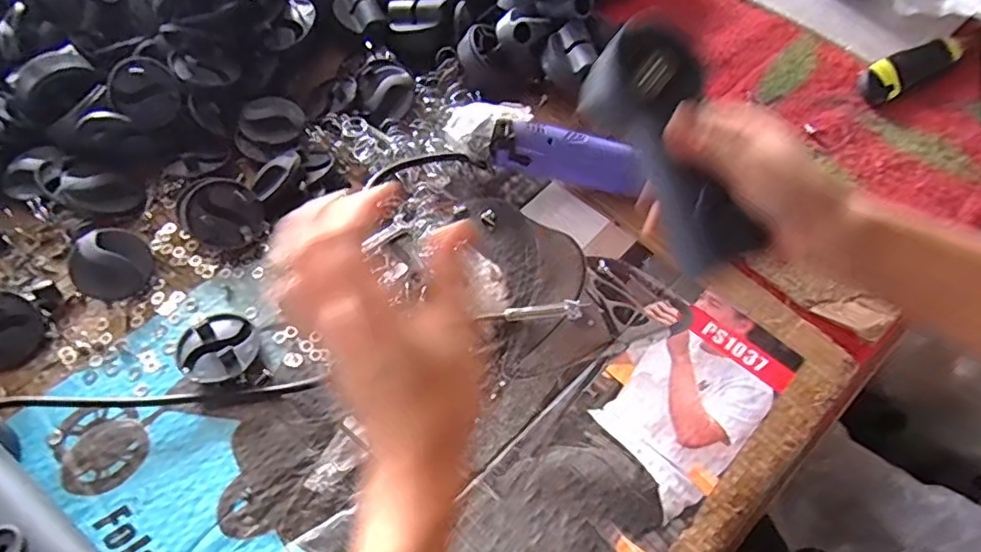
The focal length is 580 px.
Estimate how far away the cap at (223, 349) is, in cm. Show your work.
Opposite edges: (176, 349), (260, 349)
True size ≈ 6.1 cm
Size in the image = 260 − 176 = 84 px
Depth = focal length × true size / size in the image = 580 × 6.1 / 84 = 42.1 cm
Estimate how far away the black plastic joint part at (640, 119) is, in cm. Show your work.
Opposite edges: (616, 31), (730, 261)
True size ≈ 16.4 cm
Size in the image = √((730 − 616)² + (261 − 31)²) = 257 px
Depth = focal length × true size / size in the image = 580 × 16.4 / 257 = 37.0 cm
